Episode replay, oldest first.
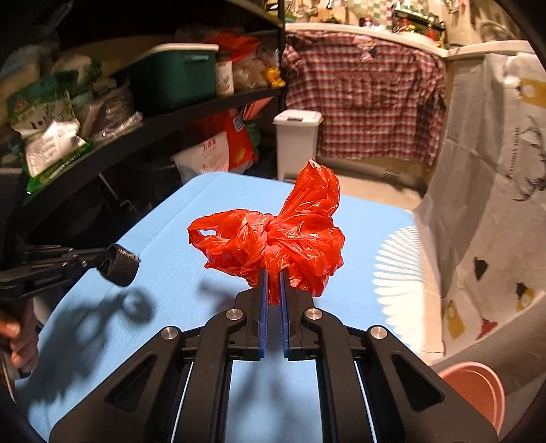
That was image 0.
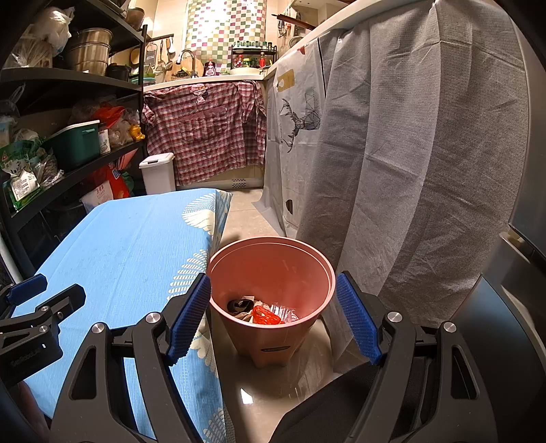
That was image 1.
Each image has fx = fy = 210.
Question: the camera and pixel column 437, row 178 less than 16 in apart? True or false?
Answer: True

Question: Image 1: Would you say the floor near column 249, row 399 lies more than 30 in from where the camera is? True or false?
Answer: False

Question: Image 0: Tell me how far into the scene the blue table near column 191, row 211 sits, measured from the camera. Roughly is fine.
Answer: 14 in, roughly.

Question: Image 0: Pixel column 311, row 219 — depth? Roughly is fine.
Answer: Around 6 in.

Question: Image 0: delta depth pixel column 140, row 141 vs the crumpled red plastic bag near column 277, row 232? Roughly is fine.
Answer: Around 7 in deeper.

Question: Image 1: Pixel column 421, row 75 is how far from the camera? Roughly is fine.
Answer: Roughly 7 in from the viewpoint.

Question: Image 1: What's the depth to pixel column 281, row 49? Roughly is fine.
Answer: 51 in, roughly.

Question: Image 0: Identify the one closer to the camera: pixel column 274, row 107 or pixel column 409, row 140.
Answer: Pixel column 409, row 140 is closest.

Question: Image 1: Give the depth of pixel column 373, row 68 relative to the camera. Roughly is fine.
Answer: Roughly 11 in.

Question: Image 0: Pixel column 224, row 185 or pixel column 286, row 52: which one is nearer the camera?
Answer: Looks like pixel column 224, row 185.

